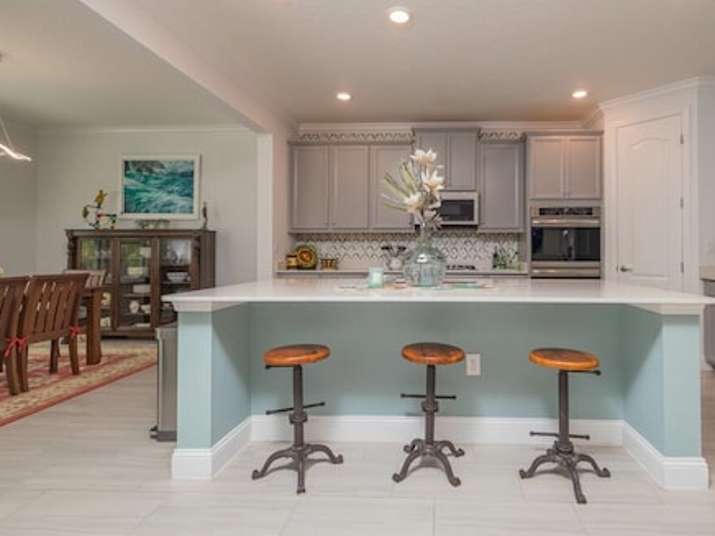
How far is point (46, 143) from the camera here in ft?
19.9

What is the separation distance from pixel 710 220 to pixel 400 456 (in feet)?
11.0

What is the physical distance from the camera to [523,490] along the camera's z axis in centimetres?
186

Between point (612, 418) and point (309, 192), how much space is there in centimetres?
374

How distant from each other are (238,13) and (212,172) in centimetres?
316

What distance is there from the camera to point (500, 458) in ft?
7.11

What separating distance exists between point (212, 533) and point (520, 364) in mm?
1596

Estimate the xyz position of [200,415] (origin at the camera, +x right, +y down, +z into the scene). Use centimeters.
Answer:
(-71, 69, 221)

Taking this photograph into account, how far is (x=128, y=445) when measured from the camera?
266cm

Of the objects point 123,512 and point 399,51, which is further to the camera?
point 399,51

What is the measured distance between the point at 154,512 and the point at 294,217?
11.2 feet

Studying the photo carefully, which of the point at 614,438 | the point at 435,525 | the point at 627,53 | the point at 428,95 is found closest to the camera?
the point at 435,525

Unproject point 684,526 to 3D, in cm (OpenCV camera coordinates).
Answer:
(127, 101, 153)

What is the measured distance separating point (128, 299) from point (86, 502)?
3.76 meters

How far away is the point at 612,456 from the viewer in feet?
6.84

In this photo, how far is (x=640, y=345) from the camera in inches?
77.3

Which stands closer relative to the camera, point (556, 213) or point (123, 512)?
point (123, 512)

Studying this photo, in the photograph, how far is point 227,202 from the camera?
5.66m

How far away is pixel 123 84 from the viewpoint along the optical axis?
4251 mm

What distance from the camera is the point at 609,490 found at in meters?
1.81

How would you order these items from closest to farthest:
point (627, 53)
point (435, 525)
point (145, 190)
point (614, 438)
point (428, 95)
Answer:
1. point (435, 525)
2. point (614, 438)
3. point (627, 53)
4. point (428, 95)
5. point (145, 190)

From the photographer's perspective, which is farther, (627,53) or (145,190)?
(145,190)

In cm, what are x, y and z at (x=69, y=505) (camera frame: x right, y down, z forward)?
(-118, 99, 207)
